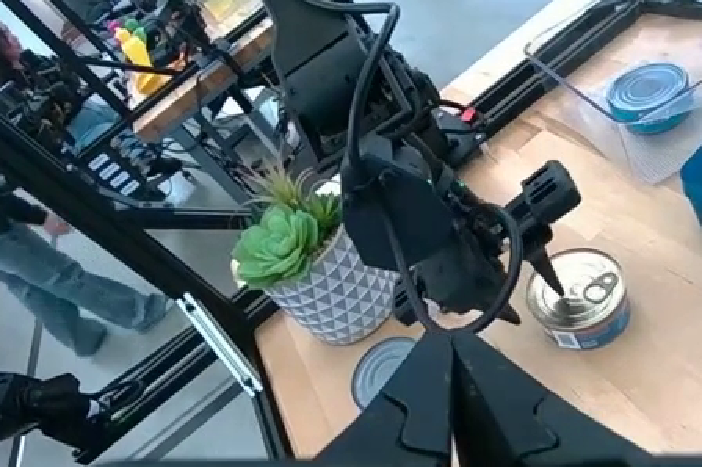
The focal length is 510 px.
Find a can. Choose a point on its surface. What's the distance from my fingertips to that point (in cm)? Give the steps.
Where the fingertips would meet: at (454, 349), depth ≈ 10.9 cm
Can: at (583, 315), depth ≈ 42.4 cm
Ahead = object depth - fingertip depth = 42.4 - 10.9 = 31.5 cm
Right of the fingertips ≈ 13.8 cm
Down from the fingertips ≈ 2.5 cm
Distance = √(ahead² + right² + down²) = √(31.5² + 13.8² + 2.5²) = 34.5 cm
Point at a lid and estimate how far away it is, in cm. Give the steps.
Position in the image: (381, 361)
Edges: (353, 397), (399, 337)
Apparent size = √((399 - 353)² + (397 - 337)²) = 76 px
Physical size ≈ 7.4 cm
Depth = focal length · physical size / apparent size = 510 · 7.4 / 76 = 49.7 cm
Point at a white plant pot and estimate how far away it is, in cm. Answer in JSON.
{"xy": [339, 300], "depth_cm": 54.0}
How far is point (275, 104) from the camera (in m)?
3.010
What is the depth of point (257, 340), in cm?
68.9
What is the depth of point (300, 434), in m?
0.552
